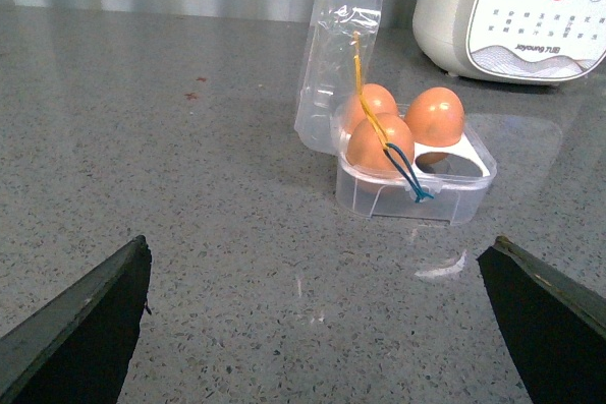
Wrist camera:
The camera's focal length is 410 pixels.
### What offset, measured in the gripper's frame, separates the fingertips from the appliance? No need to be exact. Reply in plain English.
Shift 23 centimeters to the right, 1 centimeter up and 36 centimeters forward.

